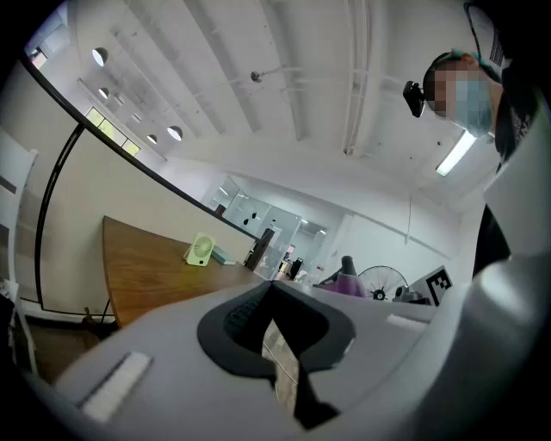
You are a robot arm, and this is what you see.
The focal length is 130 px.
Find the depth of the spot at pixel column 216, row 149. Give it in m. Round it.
3.8 meters
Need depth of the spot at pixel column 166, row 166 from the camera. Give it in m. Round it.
4.6 meters
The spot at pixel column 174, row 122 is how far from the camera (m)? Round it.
3.5 meters
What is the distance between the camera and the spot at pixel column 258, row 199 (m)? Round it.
4.9 meters
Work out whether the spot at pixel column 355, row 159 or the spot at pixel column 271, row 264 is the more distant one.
the spot at pixel column 271, row 264
